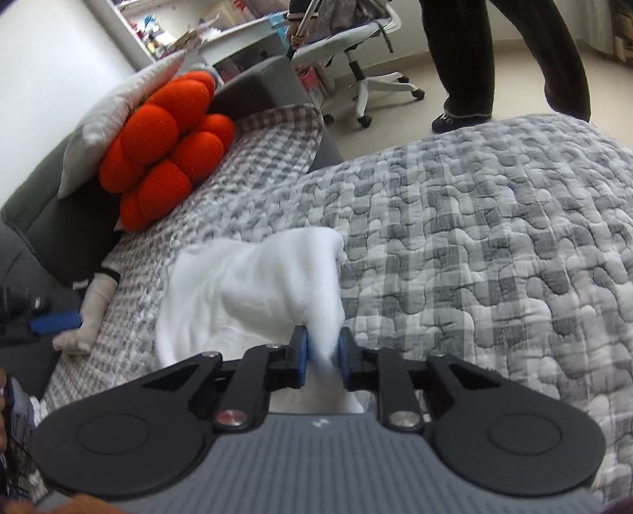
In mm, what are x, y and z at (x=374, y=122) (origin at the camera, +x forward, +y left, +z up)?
(1286, -272, 672)

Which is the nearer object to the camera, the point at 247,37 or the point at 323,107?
the point at 247,37

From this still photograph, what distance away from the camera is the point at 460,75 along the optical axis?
2.286ft

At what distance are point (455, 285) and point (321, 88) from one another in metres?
2.051

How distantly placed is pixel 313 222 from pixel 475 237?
0.152 meters

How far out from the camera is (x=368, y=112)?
1381 millimetres

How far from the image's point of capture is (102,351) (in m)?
0.384

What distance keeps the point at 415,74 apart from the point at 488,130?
1.692 meters

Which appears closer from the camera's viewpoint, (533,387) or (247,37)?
(533,387)

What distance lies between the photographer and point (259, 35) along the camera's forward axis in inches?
48.40

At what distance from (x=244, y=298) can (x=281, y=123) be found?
1.942 feet

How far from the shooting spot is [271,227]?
312 millimetres

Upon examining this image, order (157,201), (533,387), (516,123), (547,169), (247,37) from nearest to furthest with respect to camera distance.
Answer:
(533,387), (547,169), (516,123), (157,201), (247,37)

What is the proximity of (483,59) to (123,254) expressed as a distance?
3.717ft

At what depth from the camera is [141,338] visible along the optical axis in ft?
0.979

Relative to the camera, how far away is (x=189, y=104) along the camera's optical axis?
51.6cm

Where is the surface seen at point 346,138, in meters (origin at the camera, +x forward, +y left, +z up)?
(1.298, -0.135, 0.582)

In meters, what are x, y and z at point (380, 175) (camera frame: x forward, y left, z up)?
(0.274, -0.061, 0.085)

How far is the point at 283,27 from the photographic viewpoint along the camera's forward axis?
1.314 meters

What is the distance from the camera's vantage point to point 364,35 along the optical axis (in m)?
0.994

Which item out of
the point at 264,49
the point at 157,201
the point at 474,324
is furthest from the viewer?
the point at 264,49

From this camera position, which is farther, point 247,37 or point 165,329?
point 247,37

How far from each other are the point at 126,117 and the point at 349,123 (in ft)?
3.757
